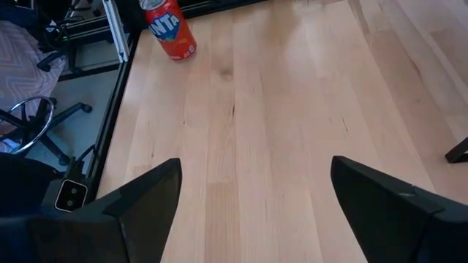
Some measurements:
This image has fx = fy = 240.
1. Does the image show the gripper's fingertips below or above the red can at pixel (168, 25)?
below
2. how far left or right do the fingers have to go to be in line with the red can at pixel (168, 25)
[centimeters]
left 12.6 cm
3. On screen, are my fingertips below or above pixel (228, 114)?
below
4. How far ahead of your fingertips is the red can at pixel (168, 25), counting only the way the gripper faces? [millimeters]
approx. 360 mm
